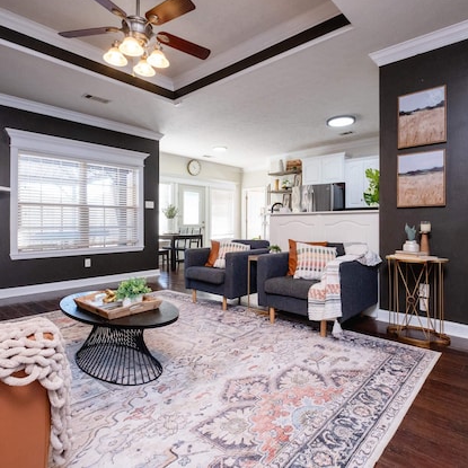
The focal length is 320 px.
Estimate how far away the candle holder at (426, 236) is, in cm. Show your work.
Endpoints: (425, 221), (425, 254)
True size ≈ 29.2 cm
Size in pixels = 254 - 221 = 33 px
Distance from the camera = focal length · true size / size in pixels = 320 · 29.2 / 33 = 283.2 cm
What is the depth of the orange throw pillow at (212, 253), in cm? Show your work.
Endpoints: (216, 240), (209, 267)
True size ≈ 34.7 cm
Size in pixels = √((216 - 209)² + (267 - 240)²) = 28 px
Distance from the camera = focal length · true size / size in pixels = 320 · 34.7 / 28 = 396.6 cm
